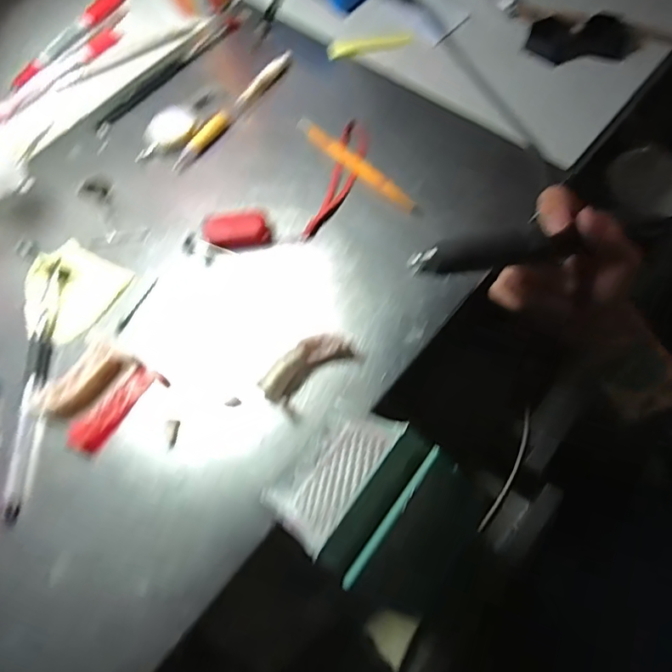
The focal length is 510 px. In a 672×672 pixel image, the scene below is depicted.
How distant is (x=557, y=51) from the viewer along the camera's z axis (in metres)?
0.42

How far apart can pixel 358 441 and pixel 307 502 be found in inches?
1.71

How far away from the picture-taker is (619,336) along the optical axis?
35.5 centimetres

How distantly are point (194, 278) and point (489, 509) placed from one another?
285mm

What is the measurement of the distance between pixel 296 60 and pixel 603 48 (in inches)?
10.61

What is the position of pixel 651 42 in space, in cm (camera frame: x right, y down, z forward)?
(28.2, -26.2, 42.0)

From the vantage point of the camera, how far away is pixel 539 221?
0.990ft

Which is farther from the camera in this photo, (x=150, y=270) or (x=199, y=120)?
(x=199, y=120)

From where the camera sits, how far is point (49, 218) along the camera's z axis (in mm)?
431

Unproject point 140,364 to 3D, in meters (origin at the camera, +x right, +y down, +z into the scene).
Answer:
(-0.123, 0.019, 0.359)

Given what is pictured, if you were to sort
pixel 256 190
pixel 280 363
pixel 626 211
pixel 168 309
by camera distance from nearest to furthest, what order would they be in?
pixel 280 363
pixel 168 309
pixel 256 190
pixel 626 211

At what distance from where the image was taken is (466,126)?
418mm

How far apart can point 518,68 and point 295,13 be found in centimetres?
22.2

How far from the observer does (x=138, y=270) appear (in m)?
0.39

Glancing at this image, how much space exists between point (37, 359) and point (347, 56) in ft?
1.15

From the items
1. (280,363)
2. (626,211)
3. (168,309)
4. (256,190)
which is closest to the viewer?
(280,363)

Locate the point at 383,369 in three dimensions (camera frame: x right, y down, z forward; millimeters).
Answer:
(34, 22, 336)

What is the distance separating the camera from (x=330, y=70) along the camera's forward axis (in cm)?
46.8

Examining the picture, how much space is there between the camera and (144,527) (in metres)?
0.32

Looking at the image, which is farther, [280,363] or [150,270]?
[150,270]

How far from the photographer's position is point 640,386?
370 mm

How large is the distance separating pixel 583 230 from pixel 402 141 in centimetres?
19.1
